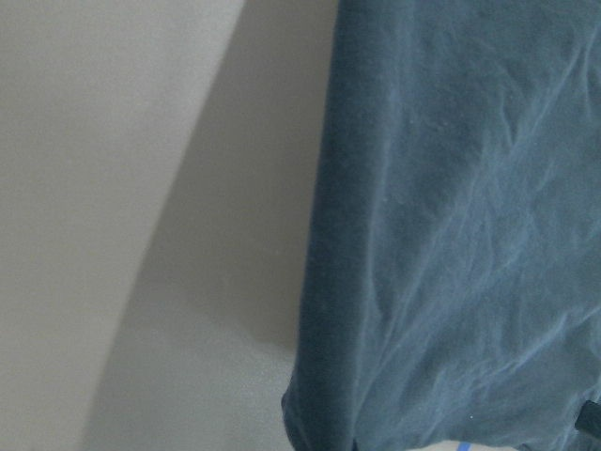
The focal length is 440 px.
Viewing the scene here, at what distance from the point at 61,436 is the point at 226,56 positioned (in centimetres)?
16.3

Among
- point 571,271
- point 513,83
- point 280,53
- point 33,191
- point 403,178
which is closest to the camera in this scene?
point 33,191

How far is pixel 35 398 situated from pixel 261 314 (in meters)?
0.093

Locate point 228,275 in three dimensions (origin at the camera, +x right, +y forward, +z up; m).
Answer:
(-0.031, 0.188, -0.020)

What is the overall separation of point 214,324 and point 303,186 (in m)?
0.072

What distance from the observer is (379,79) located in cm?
18.0

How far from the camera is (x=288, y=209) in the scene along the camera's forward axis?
0.192 meters

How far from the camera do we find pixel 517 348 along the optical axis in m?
0.269

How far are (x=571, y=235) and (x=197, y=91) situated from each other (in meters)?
0.238

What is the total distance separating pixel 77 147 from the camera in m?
0.156

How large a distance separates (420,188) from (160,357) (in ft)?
0.445

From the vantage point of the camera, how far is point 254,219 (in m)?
0.187

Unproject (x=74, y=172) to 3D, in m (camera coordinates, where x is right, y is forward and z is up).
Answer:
(-0.081, 0.157, 0.020)

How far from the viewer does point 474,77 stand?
8.19 inches

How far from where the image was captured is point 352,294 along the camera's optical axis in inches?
7.16

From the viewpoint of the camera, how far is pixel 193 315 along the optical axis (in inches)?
7.28

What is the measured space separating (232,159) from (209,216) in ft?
0.083

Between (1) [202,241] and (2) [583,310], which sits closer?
(1) [202,241]

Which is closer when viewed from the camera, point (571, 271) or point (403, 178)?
point (403, 178)

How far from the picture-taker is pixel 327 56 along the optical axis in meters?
0.184

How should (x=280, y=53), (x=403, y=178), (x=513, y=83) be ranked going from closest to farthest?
(x=280, y=53) → (x=403, y=178) → (x=513, y=83)

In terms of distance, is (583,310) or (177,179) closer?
(177,179)

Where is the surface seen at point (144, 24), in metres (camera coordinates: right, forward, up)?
(-0.056, 0.155, 0.072)
